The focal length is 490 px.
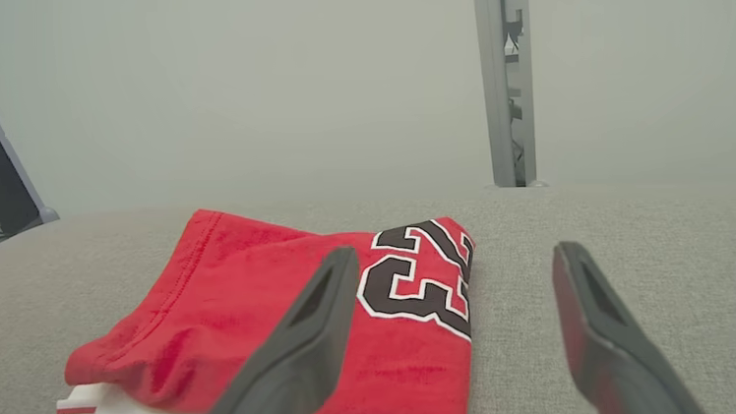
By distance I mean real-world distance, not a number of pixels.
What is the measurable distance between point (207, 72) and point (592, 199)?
0.663 metres

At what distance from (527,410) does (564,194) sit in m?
0.251

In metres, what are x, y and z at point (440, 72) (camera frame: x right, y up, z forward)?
(0.105, 0.198, 0.706)

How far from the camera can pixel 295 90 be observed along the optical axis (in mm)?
798

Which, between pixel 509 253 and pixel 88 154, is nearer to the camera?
pixel 509 253

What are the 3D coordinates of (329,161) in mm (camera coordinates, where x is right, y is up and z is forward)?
(-63, 76, 837)

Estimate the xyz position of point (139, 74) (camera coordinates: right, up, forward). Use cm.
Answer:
(-37.7, 22.2, 88.2)

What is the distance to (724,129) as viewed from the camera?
1.954 feet

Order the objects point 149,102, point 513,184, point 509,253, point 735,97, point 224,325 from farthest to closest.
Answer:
point 149,102
point 513,184
point 735,97
point 509,253
point 224,325

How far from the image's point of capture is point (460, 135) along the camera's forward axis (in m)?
0.738

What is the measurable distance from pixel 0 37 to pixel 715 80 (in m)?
1.161

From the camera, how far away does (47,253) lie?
1.777ft

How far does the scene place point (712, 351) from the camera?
0.718 ft

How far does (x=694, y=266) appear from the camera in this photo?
0.279 metres

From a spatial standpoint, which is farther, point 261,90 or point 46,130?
point 46,130

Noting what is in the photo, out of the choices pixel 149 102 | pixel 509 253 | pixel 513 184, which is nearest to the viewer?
pixel 509 253

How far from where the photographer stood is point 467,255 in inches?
11.81

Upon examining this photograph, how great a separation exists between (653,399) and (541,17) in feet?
2.174

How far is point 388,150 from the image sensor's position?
0.790 m

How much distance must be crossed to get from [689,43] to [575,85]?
0.152m

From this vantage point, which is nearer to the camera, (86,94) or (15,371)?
(15,371)

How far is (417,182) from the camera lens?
0.793 m

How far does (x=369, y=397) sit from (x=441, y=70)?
57.2 cm
